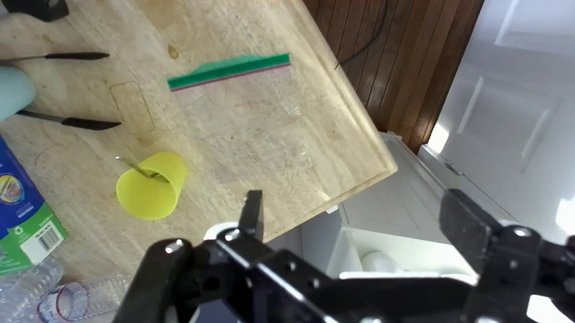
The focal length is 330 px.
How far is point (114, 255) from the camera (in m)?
0.558
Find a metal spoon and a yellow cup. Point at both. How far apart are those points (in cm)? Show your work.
Metal spoon: pixel (139, 168), depth ≈ 40.1 cm
Yellow cup: pixel (153, 193), depth ≈ 46.2 cm
Gap across the image ≈ 3.6 cm
Depth gap = 46.2 - 40.1 = 6.1 cm
Total distance = sqrt(gap across the image^2 + depth gap^2) = sqrt(3.6^2 + 6.1^2) = 7.1 cm
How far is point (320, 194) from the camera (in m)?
0.518
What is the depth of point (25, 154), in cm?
48.2
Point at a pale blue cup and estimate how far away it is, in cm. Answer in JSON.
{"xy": [14, 92], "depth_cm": 40.1}
